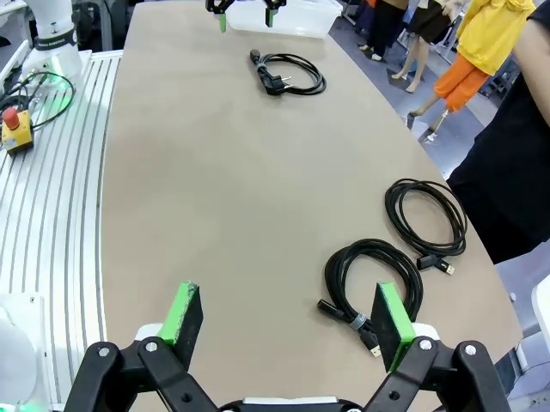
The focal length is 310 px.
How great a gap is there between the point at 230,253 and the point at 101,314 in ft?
0.82

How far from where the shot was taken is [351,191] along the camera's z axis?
1.558ft

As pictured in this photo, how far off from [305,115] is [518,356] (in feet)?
5.97

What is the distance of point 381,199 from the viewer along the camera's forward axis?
0.48 metres

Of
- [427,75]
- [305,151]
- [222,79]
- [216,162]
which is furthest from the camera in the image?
[427,75]

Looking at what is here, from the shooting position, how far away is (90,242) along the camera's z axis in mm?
479

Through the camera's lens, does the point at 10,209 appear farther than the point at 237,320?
Yes

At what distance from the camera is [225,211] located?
1.322 feet

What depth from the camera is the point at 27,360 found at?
0.32 m

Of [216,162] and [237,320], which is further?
[216,162]

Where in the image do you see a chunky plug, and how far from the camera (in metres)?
[274,86], 0.561 metres

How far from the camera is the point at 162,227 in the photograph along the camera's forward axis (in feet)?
1.21

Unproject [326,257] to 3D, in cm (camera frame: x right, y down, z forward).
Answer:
(6.5, 5.7, 39.7)

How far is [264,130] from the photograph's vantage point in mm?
514

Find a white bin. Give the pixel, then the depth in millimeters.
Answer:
(296,15), 720 millimeters

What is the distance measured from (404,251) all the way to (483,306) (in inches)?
6.74

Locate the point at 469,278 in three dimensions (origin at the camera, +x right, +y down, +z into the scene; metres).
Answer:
(0.314, 0.105, 0.430)

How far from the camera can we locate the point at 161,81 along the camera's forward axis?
0.54 m

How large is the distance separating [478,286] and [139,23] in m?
0.99
